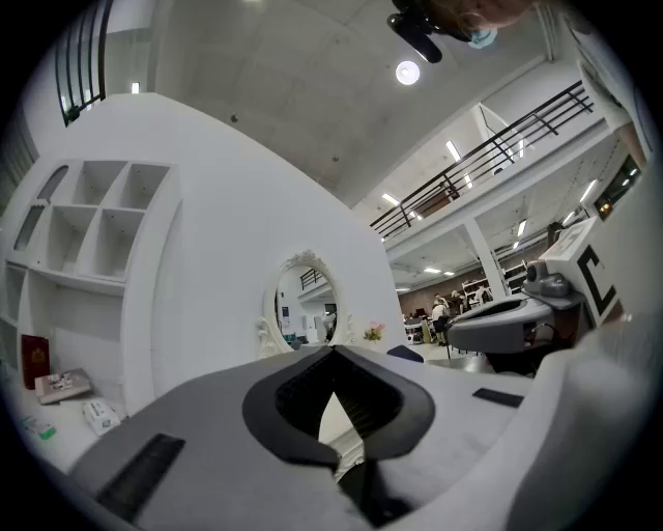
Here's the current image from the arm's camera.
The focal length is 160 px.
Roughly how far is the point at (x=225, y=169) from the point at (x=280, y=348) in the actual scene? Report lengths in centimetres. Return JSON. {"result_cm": 132.8}
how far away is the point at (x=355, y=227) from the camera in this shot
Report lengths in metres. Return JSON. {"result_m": 1.624}
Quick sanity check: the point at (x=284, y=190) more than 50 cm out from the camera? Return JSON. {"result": true}
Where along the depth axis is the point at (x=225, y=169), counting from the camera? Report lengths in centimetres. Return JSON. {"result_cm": 95.8}
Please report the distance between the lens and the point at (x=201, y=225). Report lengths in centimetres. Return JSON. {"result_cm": 75.0}
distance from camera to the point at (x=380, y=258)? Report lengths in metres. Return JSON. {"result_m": 1.674}
